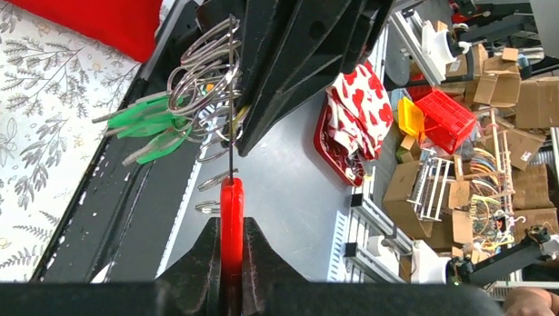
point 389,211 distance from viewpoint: 113.6 inches
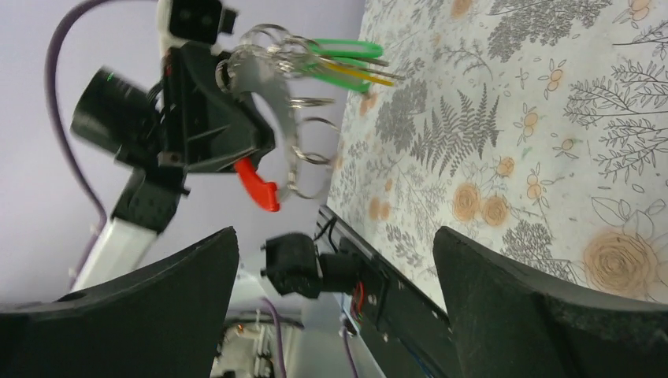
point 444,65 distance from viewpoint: 16.1 inches
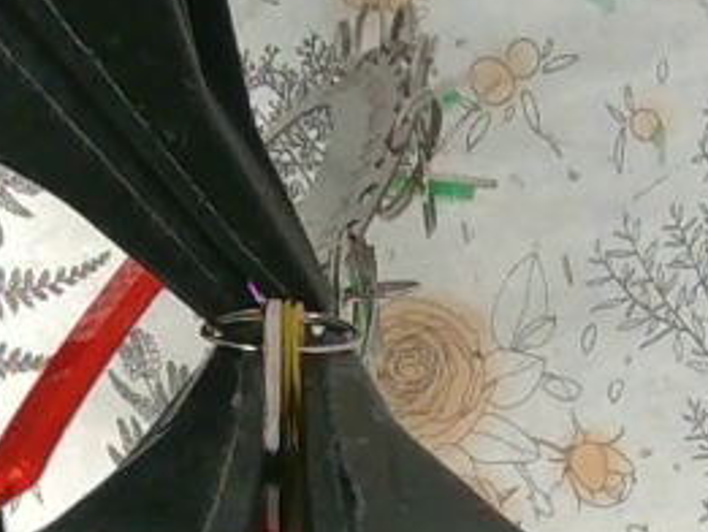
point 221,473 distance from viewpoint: 3.7 inches
